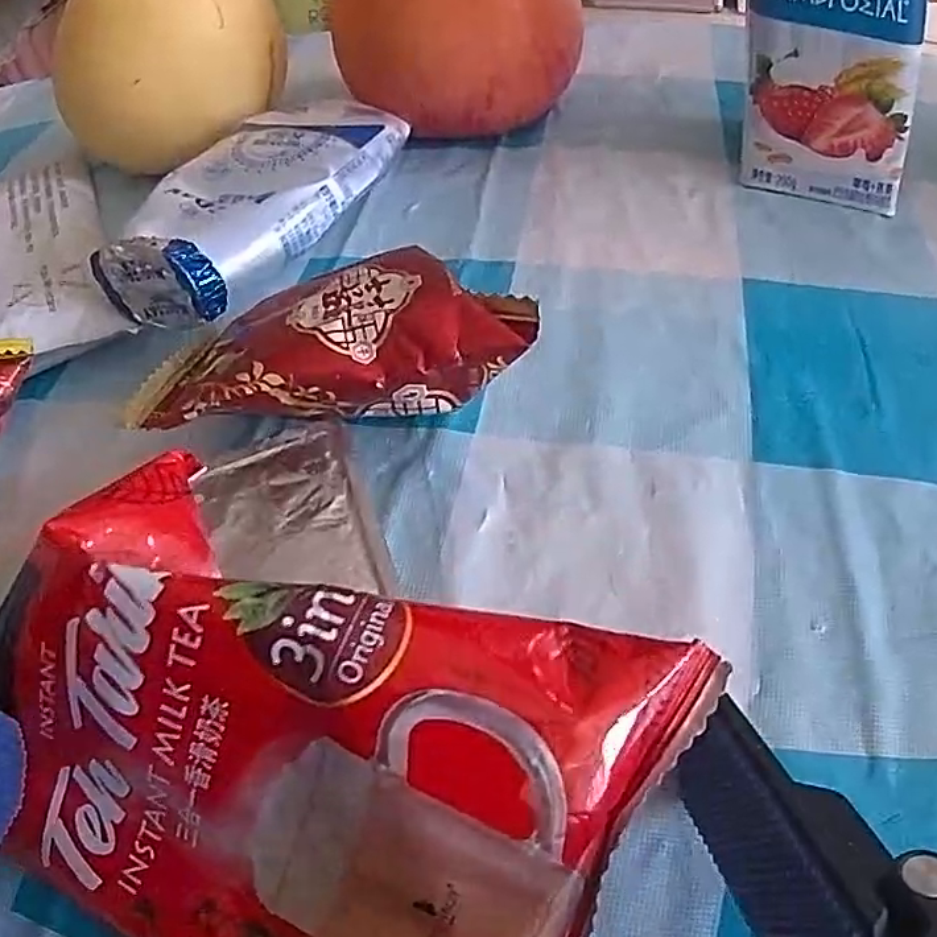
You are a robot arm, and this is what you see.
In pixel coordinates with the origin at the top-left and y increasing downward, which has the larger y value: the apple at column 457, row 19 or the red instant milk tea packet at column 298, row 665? the red instant milk tea packet
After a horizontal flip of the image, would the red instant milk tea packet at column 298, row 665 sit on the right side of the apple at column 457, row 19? yes
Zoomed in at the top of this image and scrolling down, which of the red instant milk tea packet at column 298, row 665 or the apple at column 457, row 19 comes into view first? the apple
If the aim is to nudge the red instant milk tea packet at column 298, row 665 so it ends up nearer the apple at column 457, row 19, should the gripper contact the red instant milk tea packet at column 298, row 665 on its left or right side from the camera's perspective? left
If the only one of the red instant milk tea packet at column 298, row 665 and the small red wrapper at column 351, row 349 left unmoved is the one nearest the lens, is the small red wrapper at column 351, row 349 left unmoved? no
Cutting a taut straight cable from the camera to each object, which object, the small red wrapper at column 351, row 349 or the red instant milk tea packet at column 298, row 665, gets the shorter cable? the red instant milk tea packet
